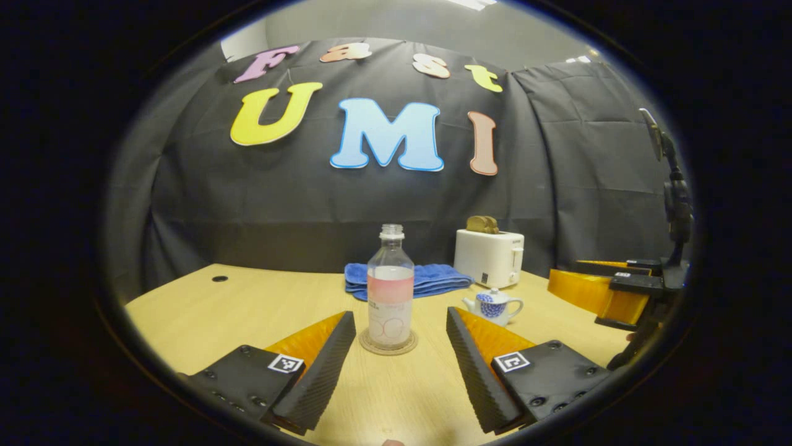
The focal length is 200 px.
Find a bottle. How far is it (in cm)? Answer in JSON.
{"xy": [391, 268], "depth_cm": 22.6}
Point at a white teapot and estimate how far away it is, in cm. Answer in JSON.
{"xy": [487, 307], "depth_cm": 26.6}
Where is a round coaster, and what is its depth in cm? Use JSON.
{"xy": [383, 350], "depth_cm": 23.3}
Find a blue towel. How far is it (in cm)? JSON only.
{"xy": [438, 279], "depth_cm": 47.4}
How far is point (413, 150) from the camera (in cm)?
60.7
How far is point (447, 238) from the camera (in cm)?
64.2
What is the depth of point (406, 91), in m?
0.596
